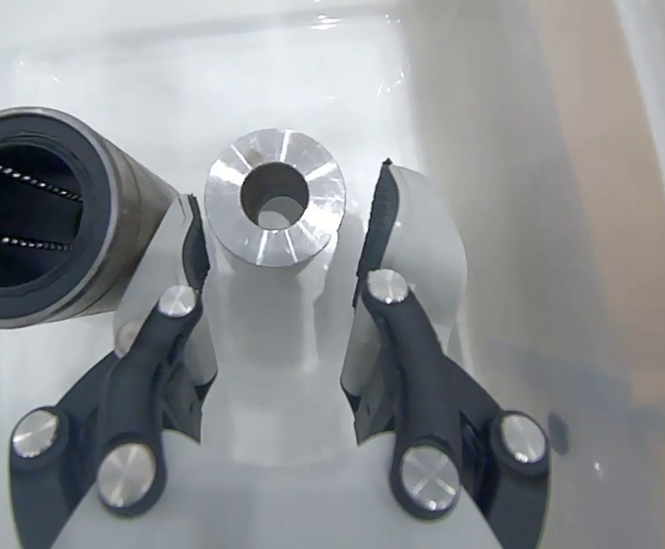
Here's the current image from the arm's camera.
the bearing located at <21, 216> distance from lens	99 mm
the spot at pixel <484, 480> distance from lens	75 mm
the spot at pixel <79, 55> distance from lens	150 mm
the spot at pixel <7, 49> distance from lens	146 mm
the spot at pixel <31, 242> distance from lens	103 mm
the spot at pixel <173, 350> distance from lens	80 mm
